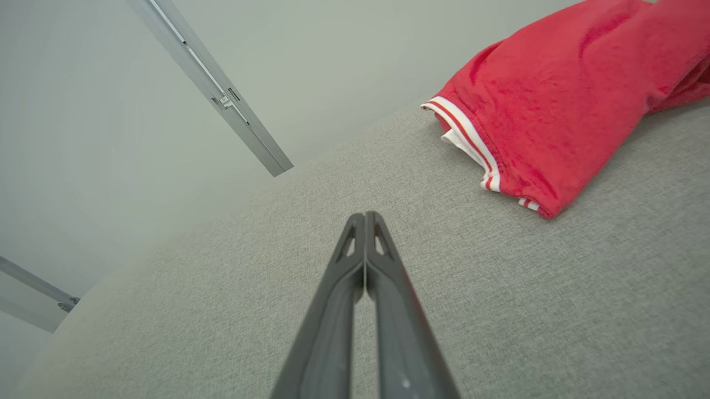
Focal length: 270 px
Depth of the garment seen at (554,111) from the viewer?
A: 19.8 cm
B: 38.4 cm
A: 19.8 cm
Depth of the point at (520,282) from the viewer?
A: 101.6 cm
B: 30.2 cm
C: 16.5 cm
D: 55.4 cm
C: 16.5 cm
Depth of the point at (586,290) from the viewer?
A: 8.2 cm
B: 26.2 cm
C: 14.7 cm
C: 14.7 cm
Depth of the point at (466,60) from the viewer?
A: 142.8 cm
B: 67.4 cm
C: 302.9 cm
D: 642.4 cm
B: 67.4 cm
